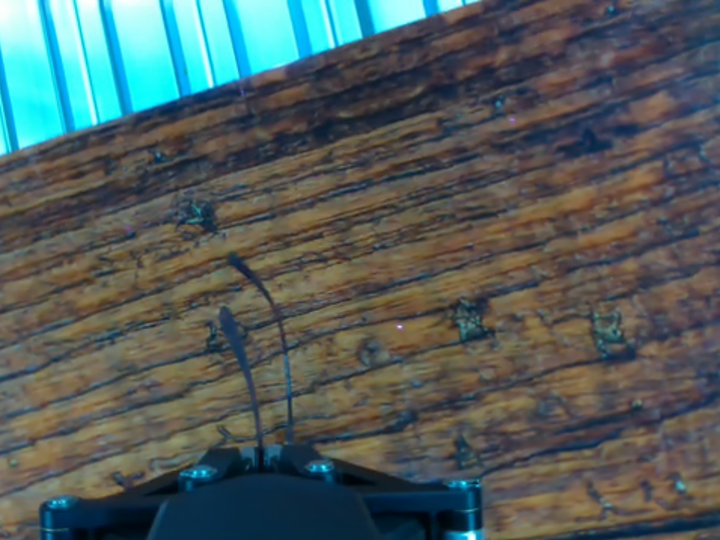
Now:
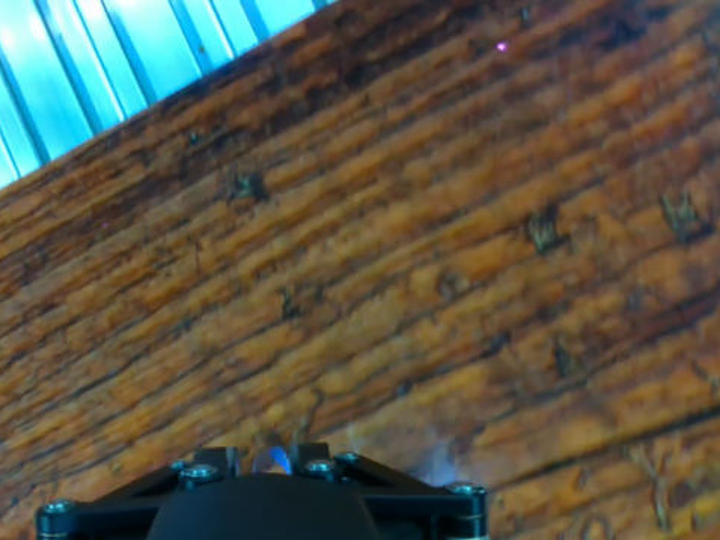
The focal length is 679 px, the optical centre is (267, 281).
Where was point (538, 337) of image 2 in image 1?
[443, 424]
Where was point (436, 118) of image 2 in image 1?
[391, 188]
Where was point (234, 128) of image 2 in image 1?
[198, 155]
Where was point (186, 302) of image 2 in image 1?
[116, 315]
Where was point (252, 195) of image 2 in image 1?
[201, 224]
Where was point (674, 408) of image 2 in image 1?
[561, 524]
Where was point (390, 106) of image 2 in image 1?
[350, 166]
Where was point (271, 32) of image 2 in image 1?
[253, 70]
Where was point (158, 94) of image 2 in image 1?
[134, 107]
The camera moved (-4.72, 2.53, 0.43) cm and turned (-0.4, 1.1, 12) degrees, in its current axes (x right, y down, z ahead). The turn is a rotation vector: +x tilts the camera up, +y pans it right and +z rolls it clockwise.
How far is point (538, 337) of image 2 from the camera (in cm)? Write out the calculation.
Match in image 1: (443, 424)
Lens distortion: small
Corrected for the turn = (443, 424) rotated by (0.4, -1.1, -12) degrees = (454, 380)
Parallax in x = 454 - 538 = -84 px
Pixels from centre = 454 - 267 = 187 px
Depth = (focal length * move right - pixels from centre * move ahead) / parallax = (679 * (-4.72) - 187 * 0.43) / (-84) = (-3204.88 - 80.41) / (-84) = -3285.29 / (-84) = 39.1 cm
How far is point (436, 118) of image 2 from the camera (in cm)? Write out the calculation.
Match in image 1: (391, 188)
Lens distortion: small
Corrected for the turn = (391, 188) rotated by (0.4, -1.1, -12) degrees = (355, 161)
Parallax in x = 355 - 436 = -81 px
Pixels from centre = 355 - 267 = 88 px
Depth = (focal length * move right - pixels from centre * move ahead) / parallax = (679 * (-4.72) - 88 * 0.43) / (-81) = (-3204.88 - 37.84) / (-81) = -3242.72 / (-81) = 40.0 cm
